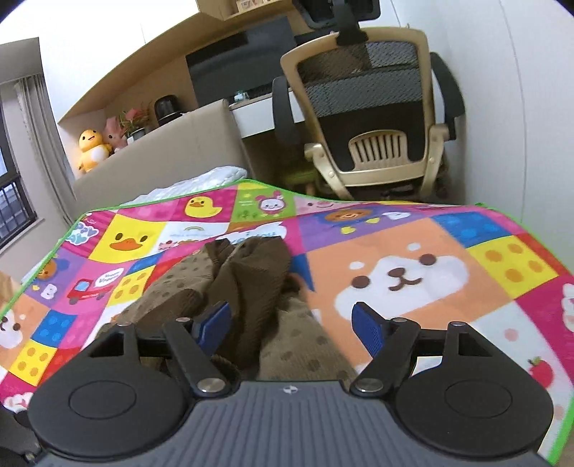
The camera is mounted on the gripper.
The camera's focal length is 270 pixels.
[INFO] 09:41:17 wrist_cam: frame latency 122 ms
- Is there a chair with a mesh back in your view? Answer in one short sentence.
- Yes, there is a chair with a mesh back behind the bed.
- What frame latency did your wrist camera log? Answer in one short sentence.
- The wrist camera logged a frame latency of 122 ms.
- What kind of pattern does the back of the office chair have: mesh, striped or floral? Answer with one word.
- Mesh
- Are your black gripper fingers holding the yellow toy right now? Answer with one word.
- No
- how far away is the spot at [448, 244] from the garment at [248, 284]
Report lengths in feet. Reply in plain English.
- Best guess: 0.8 ft.
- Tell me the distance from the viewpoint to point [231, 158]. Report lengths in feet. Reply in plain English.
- The depth is 4.1 ft.
